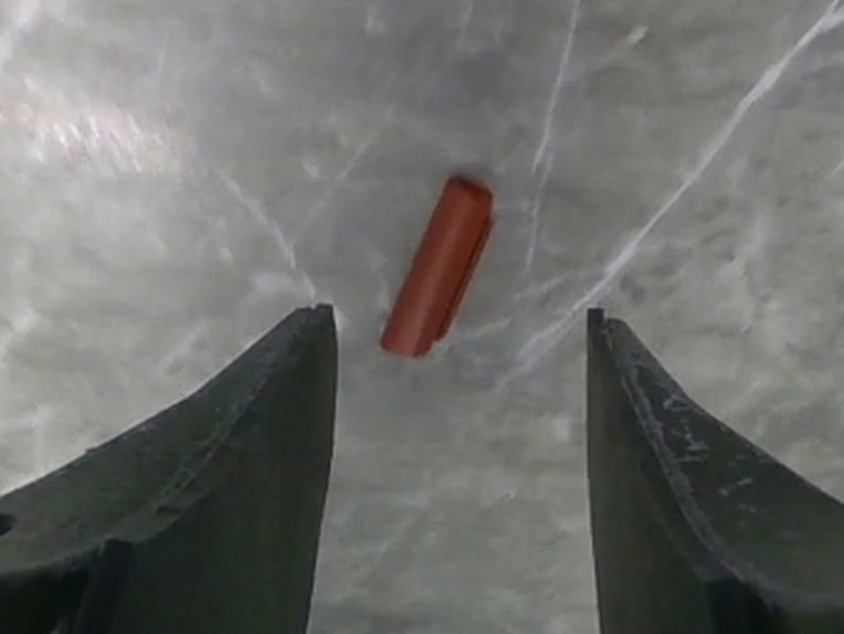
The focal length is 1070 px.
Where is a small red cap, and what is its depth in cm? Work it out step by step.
Location: (438, 265)
Edges: (404, 357), (479, 182)
Span in pixels = √((479 - 404)² + (357 - 182)²) = 190 px
Real span ≈ 4.4 cm
Depth = focal length · real span / span in pixels = 1070 · 4.4 / 190 = 24.8 cm
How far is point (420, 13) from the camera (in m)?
0.222
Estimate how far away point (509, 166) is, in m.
0.238
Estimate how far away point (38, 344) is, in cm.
23.4
